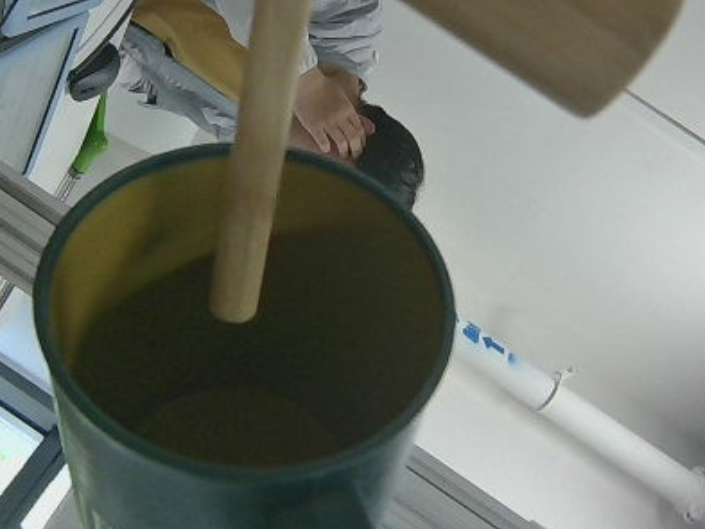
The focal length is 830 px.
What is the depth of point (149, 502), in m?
0.139
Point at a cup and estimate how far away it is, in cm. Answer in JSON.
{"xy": [237, 450], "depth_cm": 21.3}
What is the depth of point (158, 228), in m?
0.190
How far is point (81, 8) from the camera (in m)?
0.981
